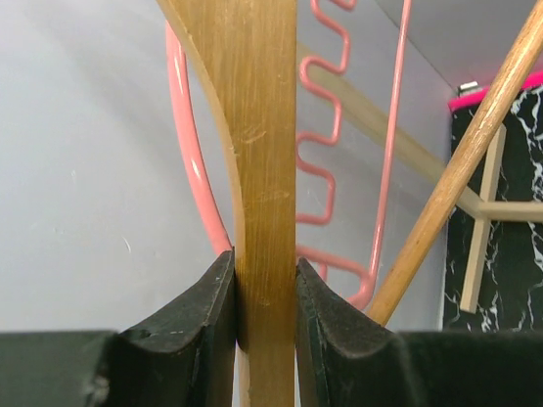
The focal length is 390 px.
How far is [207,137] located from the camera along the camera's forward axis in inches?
12.96

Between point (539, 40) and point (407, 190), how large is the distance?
0.412 meters

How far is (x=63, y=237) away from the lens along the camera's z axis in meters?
0.256

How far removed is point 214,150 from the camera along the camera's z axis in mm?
333

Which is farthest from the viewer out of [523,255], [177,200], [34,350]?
[523,255]

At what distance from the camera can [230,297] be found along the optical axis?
0.095 m

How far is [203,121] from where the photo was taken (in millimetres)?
327

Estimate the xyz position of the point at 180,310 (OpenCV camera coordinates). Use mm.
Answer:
(-21, 24, 86)

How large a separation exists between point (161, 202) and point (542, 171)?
49.0 cm

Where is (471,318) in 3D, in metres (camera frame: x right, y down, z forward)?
(0.268, 0.154, 0.507)

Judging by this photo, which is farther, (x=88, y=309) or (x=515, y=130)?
(x=515, y=130)

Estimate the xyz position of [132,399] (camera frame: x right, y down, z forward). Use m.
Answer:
(-0.011, 0.016, 0.030)

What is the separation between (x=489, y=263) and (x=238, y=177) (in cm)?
51.4

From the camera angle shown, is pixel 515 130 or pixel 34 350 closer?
pixel 34 350

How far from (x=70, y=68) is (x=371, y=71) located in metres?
0.363

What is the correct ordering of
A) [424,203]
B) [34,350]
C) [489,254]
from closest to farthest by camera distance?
[34,350], [489,254], [424,203]

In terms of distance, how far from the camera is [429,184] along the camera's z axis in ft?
1.909

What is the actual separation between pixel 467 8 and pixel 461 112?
0.573 ft

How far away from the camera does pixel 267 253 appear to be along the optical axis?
0.114 metres

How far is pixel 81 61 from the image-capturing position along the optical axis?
10.53 inches

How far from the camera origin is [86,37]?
0.270 metres

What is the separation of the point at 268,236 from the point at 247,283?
0.053 feet

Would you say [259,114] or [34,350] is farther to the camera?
[259,114]
